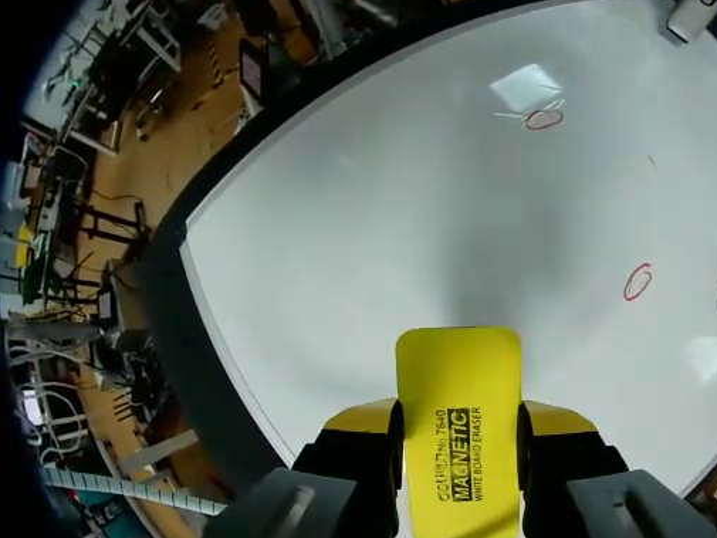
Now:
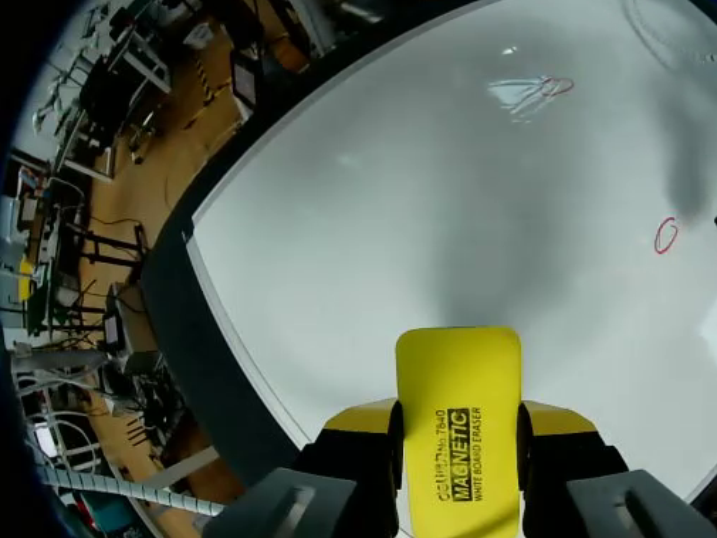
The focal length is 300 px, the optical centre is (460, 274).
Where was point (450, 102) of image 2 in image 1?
[451, 120]
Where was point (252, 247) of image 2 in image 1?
[243, 252]
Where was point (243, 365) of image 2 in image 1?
[229, 367]
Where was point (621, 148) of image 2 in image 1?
[621, 179]
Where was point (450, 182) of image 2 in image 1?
[443, 205]
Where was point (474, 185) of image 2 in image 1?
[467, 210]
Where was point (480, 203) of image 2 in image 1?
[471, 229]
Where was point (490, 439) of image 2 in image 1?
moved
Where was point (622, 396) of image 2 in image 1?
hidden
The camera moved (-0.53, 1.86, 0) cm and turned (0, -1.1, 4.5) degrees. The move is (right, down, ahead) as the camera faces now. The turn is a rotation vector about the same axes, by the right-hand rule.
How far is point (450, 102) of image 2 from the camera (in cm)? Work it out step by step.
In image 1: (451, 120)
Lens distortion: too large to triangulate
Depth: about 22.4 cm
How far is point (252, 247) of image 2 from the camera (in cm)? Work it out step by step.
In image 1: (243, 252)
Lens distortion: too large to triangulate
Depth: about 21.6 cm
